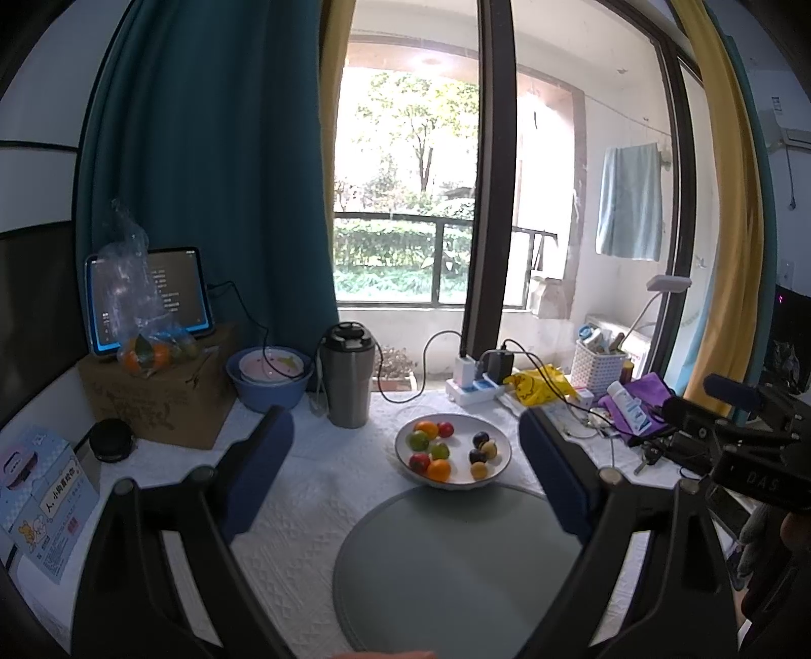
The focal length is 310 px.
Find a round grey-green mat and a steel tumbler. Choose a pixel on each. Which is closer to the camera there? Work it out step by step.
Round grey-green mat: at (456, 573), depth ≈ 25.6 cm
Steel tumbler: at (348, 375), depth ≈ 47.6 cm
Depths: 25.6 < 47.6
Closer to the camera: round grey-green mat
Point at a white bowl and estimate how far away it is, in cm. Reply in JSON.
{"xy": [500, 459], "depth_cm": 42.7}
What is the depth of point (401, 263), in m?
2.082
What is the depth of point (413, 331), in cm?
210.0
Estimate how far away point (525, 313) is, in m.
2.241
